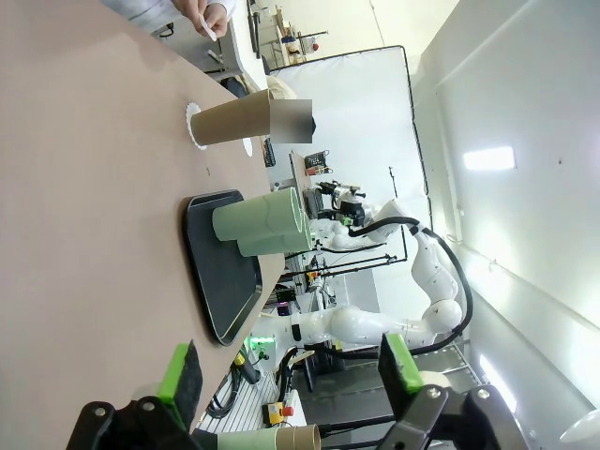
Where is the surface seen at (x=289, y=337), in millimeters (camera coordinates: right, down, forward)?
(-30, 360, 1084)

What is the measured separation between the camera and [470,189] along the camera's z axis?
3526 millimetres

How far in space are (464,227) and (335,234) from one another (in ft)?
7.049

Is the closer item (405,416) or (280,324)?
(405,416)

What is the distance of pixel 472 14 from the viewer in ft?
8.063

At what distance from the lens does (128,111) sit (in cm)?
39.8

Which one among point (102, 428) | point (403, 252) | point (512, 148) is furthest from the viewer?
point (403, 252)

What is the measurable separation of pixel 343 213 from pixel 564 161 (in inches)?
72.13

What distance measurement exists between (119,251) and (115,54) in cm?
26.4

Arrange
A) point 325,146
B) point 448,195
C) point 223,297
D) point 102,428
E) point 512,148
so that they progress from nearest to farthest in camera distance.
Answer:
point 102,428
point 223,297
point 512,148
point 325,146
point 448,195

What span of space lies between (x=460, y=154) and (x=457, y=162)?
15.6cm

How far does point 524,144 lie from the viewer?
2266 millimetres

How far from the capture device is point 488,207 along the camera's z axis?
312.7 centimetres

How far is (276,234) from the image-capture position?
62.3 cm

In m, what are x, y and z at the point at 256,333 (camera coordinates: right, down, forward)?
(-0.141, 0.353, 1.099)

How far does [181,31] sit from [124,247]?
10.367ft

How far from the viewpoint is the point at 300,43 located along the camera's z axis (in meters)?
4.337

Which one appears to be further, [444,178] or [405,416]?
[444,178]

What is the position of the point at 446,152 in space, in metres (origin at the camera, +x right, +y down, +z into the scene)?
(1.901, -0.970, 3.999)

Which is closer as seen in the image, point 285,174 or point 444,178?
point 285,174

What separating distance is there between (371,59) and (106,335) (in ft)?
12.285

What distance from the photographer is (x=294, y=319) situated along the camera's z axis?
43.70 inches

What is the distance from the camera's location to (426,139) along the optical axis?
4097 mm
